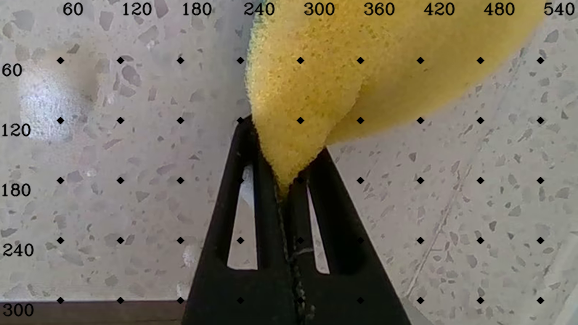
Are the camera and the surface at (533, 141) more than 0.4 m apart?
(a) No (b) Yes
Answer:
a
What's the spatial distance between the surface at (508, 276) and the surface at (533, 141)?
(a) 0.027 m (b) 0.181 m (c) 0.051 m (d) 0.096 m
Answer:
c
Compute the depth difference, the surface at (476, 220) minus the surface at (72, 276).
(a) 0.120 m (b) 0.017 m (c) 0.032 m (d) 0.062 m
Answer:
d
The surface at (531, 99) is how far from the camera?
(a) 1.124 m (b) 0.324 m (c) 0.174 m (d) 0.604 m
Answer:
c
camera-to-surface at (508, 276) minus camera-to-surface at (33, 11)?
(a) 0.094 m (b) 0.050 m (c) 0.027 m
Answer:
a
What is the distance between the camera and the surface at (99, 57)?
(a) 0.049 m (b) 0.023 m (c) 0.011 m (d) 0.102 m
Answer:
d
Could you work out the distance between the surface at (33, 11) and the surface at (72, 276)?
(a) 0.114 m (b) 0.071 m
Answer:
b
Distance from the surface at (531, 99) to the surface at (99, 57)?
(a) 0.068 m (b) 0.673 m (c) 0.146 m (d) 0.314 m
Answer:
c
